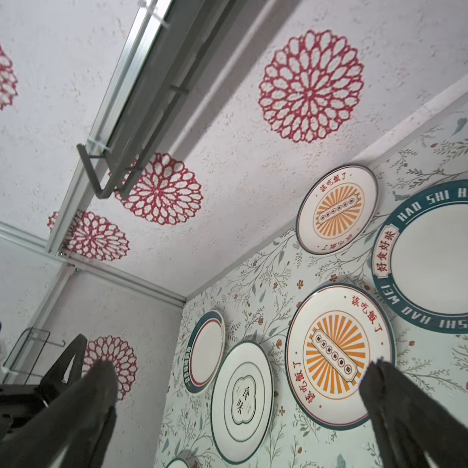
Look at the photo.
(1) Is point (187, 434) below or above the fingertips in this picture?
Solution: Point (187, 434) appears below the fingertips in the picture.
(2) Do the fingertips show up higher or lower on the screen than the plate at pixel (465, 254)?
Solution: The fingertips are lower in the photo.
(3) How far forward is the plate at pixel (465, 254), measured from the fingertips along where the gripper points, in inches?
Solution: 7.8 inches from the fingertips.
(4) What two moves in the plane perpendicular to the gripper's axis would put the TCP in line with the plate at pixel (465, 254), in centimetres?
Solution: Go 26.2 centimetres right and 7.8 centimetres down.
